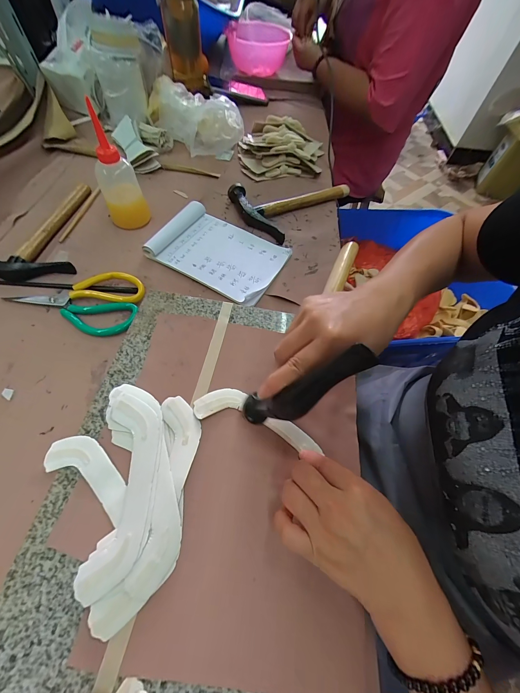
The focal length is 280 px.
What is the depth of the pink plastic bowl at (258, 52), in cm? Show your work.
Edges: (226, 37), (291, 37)
Real size: about 19.5 cm
Size in pixels = 291 - 226 = 65 px
Distance from the camera = focal length * real size / size in pixels = 280 * 19.5 / 65 = 84.0 cm
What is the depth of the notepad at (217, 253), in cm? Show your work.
Edges: (164, 225), (272, 281)
Real size: about 20.1 cm
Size in pixels = sqrt((272 - 164)^2 + (281 - 225)^2) = 122 px
Distance from the camera = focal length * real size / size in pixels = 280 * 20.1 / 122 = 46.1 cm
